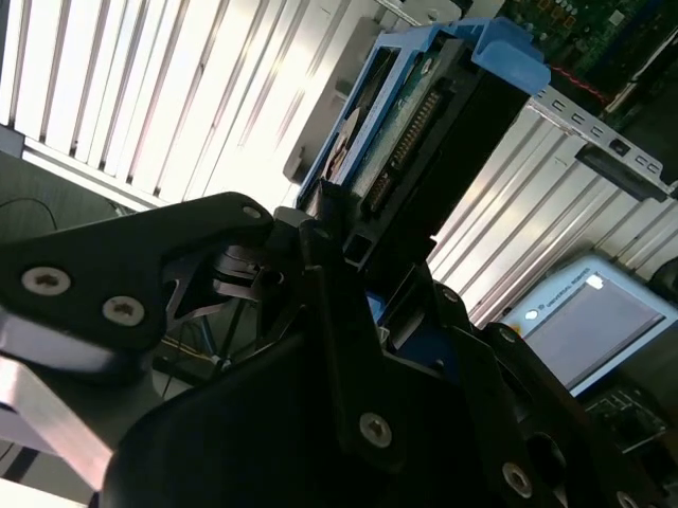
> Distance between the disk located at 424,118 and the surface at 417,414 please
About 8.1 cm
> Distance between the surface at 610,85 and the surface at 171,180 please
About 54.7 cm
> Distance between the surface at 188,284 and the surface at 131,312 please
About 2.8 cm
> Distance between the surface at 662,82 and the surface at 182,280 please
About 59.9 cm
> How far does the disk located at 424,118 lie from the point of view of this shot?
About 12.0 cm
